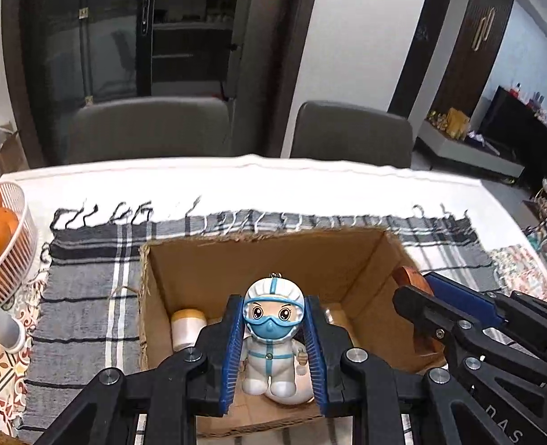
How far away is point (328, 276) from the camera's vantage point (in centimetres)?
30.1

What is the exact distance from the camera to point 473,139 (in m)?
2.240

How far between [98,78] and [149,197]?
3.884ft

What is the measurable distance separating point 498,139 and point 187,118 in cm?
369.6

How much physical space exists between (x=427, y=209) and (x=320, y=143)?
303 mm

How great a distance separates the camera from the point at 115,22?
0.901 m

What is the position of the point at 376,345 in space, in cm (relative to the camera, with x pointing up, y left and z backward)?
(-14.3, -12.1, -28.6)

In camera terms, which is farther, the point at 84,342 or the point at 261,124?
the point at 261,124

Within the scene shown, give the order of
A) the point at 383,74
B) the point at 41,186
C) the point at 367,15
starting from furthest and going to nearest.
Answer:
the point at 383,74
the point at 367,15
the point at 41,186

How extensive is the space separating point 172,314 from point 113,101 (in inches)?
19.09

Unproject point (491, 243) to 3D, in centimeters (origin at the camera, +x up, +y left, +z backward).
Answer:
(-4.7, -55.0, -53.7)

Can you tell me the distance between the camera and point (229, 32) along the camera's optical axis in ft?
8.194

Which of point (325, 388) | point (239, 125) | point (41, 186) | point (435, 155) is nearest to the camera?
point (325, 388)

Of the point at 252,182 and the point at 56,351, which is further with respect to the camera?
the point at 252,182

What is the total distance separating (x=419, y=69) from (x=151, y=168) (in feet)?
10.059

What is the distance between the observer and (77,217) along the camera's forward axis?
390 mm

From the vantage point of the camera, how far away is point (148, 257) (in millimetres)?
198

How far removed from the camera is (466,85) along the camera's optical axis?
2070 mm

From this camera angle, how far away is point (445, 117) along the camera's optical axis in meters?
2.225

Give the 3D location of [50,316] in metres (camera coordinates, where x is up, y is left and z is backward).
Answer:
(-0.121, 0.296, -0.261)

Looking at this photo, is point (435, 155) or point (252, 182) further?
point (435, 155)

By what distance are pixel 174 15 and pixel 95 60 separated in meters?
2.156

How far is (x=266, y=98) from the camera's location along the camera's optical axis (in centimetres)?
152.4
